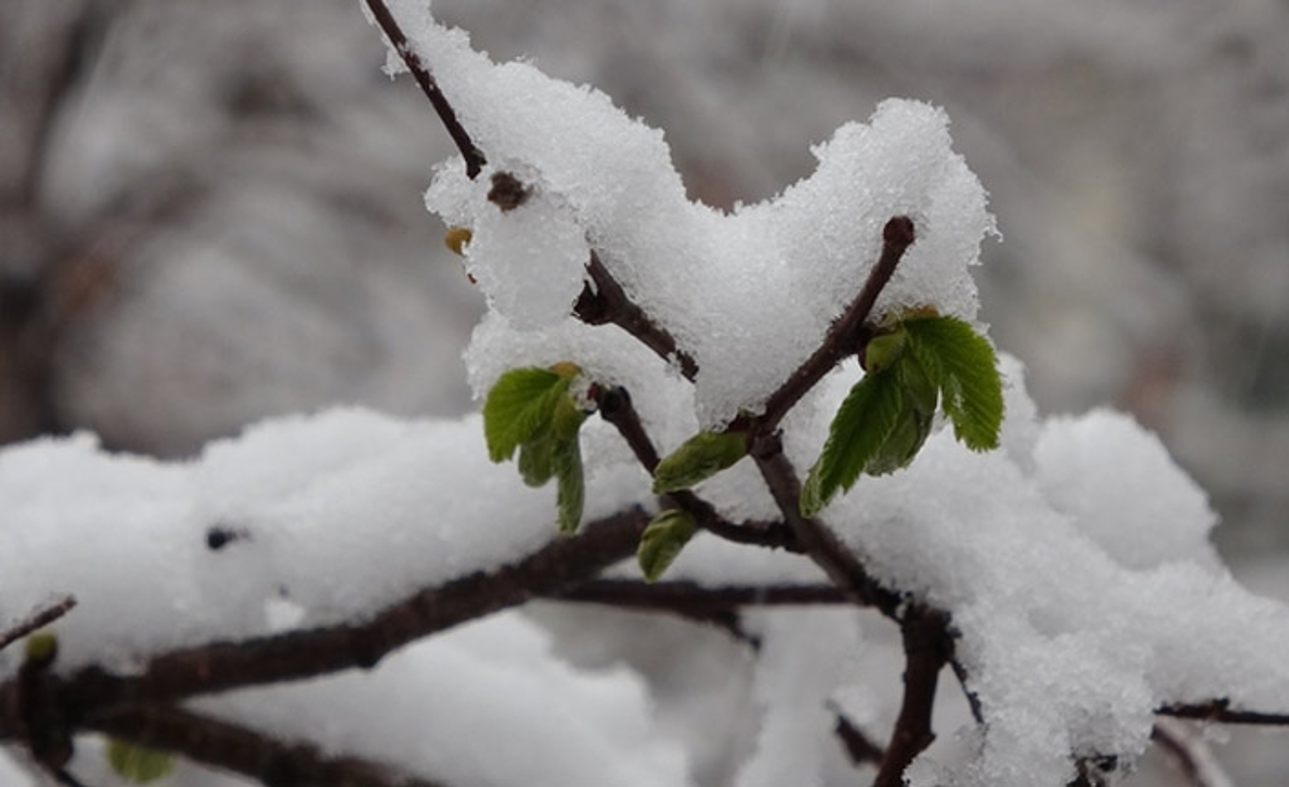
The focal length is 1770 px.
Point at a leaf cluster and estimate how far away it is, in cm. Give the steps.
Pixel: (910, 402)
Opposite edges: (802, 493), (985, 338)
Size in the image = √((985 − 802)² + (493 − 338)²) = 240 px
True size ≈ 2.9 cm
Distance = focal length × true size / size in the image = 1770 × 2.9 / 240 = 21.4 cm
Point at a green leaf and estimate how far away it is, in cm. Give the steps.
Pixel: (855, 439)
Opposite edges: (806, 515), (895, 375)
Size in the image = √((895 − 806)² + (515 − 375)²) = 166 px
True size ≈ 2.0 cm
Distance = focal length × true size / size in the image = 1770 × 2.0 / 166 = 21.3 cm
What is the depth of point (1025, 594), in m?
0.265
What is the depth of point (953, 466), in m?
0.283
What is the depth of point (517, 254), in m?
0.205
